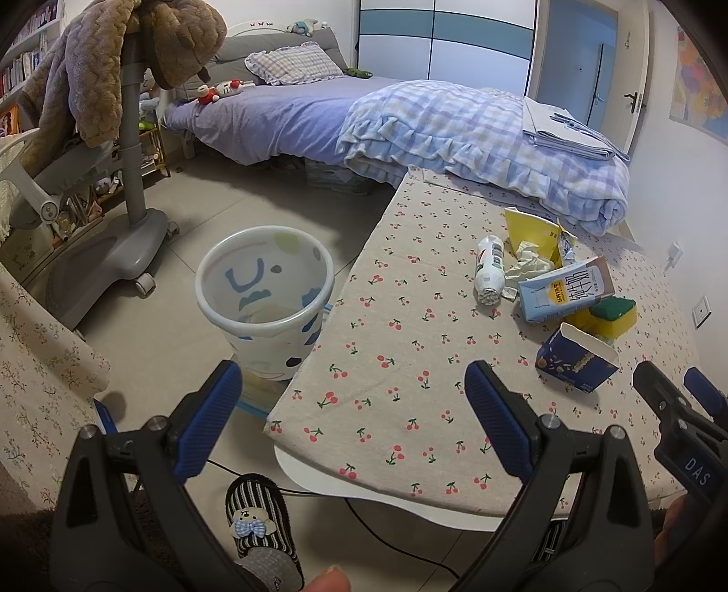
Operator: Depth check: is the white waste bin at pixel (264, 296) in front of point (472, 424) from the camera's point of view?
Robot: no
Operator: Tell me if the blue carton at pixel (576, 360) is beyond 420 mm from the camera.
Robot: no
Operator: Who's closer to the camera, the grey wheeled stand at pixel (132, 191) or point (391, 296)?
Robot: point (391, 296)
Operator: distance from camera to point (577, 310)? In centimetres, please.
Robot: 24 cm
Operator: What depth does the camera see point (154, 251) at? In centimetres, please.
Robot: 73 cm
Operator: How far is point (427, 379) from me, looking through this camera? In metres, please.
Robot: 0.25 m
